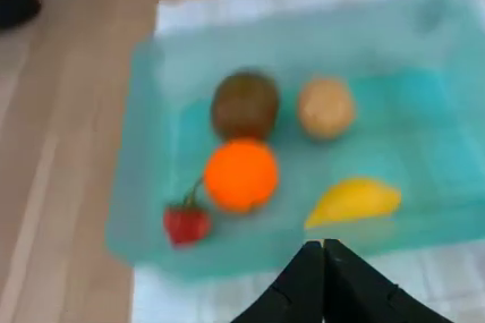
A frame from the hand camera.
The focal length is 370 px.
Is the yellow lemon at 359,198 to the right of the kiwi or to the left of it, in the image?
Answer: right
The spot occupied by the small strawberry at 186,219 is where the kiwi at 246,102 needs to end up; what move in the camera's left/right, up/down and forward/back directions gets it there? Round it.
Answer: 4 centimeters to the left / 8 centimeters down / 3 centimeters back
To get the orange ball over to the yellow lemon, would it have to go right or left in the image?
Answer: right
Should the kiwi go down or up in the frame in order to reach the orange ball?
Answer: down
